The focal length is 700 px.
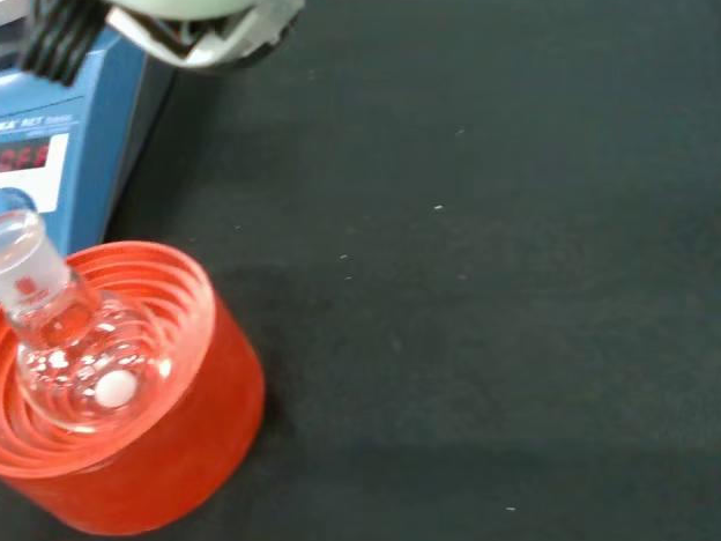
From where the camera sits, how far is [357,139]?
35.7 cm

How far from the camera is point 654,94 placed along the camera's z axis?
330 millimetres

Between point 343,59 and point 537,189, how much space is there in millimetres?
156

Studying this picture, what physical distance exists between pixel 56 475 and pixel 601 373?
0.583ft

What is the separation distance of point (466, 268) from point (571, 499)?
4.00 inches

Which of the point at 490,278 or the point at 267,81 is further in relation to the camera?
the point at 267,81

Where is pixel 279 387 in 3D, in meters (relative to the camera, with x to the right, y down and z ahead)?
(-0.031, 0.045, 0.271)

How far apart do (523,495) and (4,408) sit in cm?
17.6

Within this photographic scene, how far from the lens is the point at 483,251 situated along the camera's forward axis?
0.959 ft

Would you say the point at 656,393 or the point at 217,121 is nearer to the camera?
the point at 656,393

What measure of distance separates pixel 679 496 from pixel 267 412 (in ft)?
0.464

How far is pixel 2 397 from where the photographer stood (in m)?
0.247

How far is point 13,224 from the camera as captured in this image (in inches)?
8.29

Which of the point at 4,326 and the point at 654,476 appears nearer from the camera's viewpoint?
the point at 654,476

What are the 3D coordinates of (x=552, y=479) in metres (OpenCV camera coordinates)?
(0.061, 0.066, 0.225)

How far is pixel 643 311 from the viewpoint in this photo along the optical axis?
258mm

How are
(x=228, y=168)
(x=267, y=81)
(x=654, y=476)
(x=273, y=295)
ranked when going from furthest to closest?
(x=267, y=81), (x=228, y=168), (x=273, y=295), (x=654, y=476)

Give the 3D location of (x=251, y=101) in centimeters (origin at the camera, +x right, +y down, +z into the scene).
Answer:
(-6.1, -9.6, 39.9)

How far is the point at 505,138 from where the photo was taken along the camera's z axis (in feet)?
1.095

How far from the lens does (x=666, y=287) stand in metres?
0.262

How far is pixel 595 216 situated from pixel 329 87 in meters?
0.171

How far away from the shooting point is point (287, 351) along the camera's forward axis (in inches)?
11.06

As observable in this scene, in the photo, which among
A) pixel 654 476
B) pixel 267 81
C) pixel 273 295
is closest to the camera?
pixel 654 476
